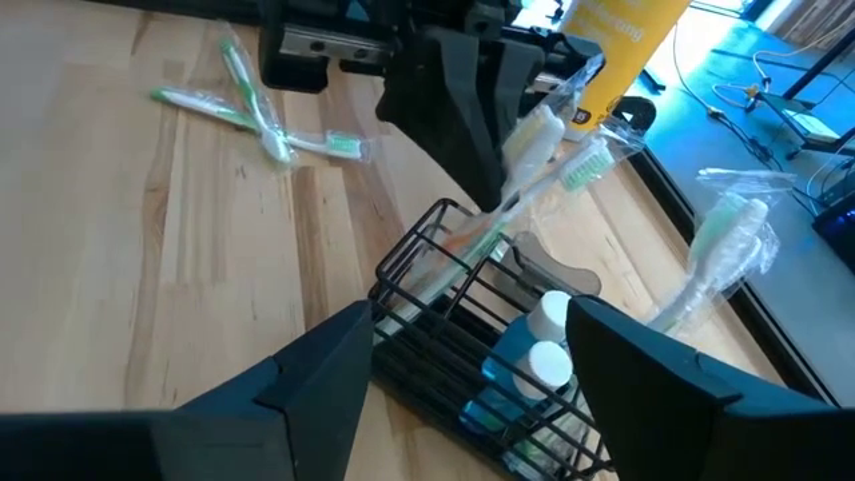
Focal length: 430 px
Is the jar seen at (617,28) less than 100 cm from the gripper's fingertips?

Yep

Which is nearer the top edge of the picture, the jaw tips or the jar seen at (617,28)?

The jar seen at (617,28)

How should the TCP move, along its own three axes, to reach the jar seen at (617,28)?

16.8 cm to the right, then 10.2 cm up, then 37.2 cm forward

